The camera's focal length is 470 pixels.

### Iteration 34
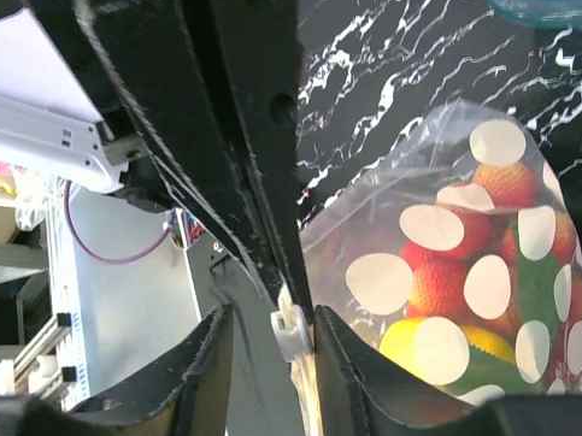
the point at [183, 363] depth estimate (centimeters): 9.3

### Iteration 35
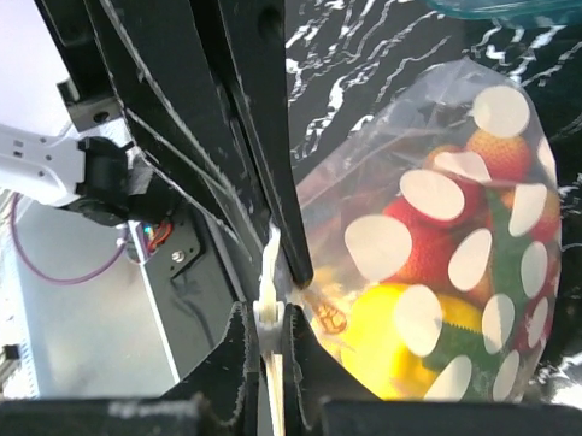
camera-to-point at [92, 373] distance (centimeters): 67.0
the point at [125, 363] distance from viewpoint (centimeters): 62.5
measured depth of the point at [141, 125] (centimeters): 16.5

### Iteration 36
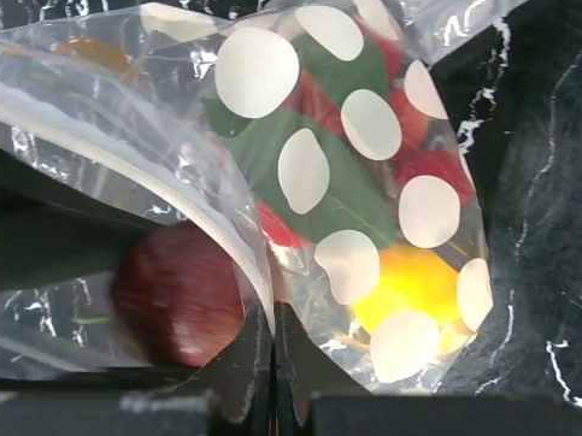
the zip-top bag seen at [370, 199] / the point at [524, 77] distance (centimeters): 14.4
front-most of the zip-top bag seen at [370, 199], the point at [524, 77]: zip-top bag seen at [370, 199]
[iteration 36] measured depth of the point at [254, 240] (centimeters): 13.6
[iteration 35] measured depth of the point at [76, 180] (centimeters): 48.2

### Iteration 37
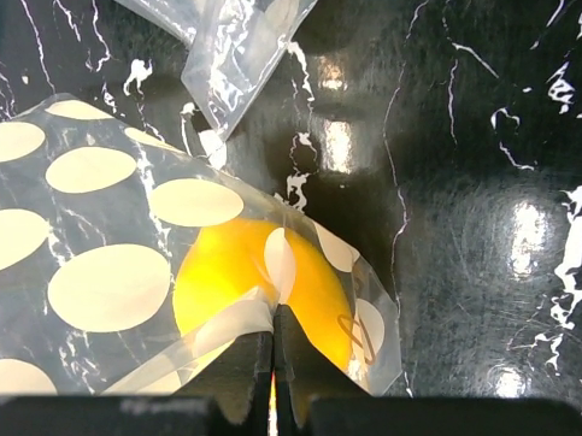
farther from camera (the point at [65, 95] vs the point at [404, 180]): point at [65, 95]
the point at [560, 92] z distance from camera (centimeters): 14.6
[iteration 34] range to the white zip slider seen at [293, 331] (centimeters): 16.0
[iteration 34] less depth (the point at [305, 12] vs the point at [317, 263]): point at [317, 263]

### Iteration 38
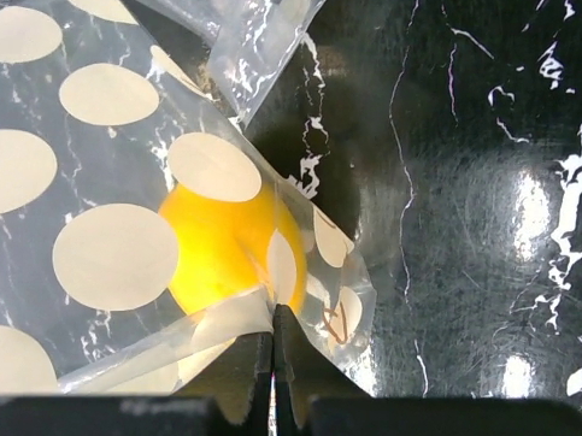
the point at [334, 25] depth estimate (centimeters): 18.7

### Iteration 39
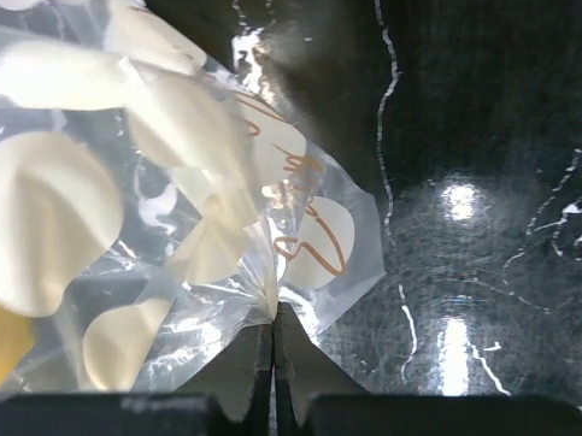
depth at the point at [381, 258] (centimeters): 17.7
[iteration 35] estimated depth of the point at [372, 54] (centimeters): 47.2
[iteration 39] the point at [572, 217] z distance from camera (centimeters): 14.9
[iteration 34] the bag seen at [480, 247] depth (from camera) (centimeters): 21.6
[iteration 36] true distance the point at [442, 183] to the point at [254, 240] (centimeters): 9.8
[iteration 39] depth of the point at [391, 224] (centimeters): 16.9
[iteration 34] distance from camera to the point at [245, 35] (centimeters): 11.8
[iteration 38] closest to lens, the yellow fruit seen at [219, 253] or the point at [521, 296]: yellow fruit seen at [219, 253]
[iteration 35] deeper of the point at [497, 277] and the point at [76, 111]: point at [497, 277]
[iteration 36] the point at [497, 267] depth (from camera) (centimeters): 28.8
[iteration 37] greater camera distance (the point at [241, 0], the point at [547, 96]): point at [241, 0]
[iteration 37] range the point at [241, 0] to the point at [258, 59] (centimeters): 2.1
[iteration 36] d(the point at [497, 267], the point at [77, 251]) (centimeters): 23.7
